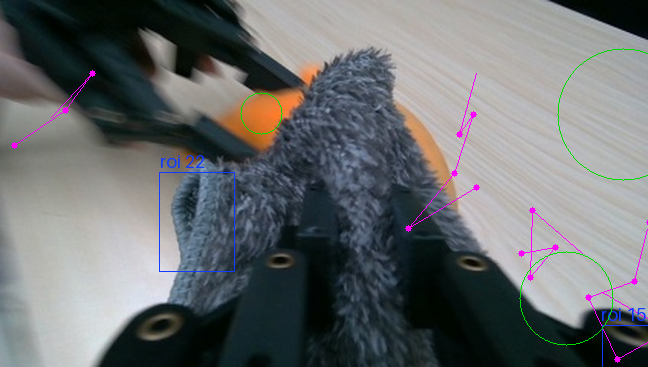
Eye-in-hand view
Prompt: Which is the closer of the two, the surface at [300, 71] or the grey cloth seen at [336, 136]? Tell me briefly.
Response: Looks like the grey cloth seen at [336, 136].

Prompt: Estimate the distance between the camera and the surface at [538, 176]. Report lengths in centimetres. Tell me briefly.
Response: Roughly 25.0 cm from the viewpoint.

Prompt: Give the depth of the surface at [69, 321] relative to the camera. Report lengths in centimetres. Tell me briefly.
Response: 18.4 cm from the camera.

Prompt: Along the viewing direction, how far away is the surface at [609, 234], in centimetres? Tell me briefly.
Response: Approximately 22.1 cm.

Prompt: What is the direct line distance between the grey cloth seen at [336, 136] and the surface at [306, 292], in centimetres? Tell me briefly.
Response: 4.5 cm

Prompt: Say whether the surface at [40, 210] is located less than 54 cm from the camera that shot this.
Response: Yes

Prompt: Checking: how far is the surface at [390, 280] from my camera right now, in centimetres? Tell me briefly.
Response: Somewhere near 7.9 cm.

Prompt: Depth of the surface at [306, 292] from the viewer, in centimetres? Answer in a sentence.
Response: That's 6.0 cm.

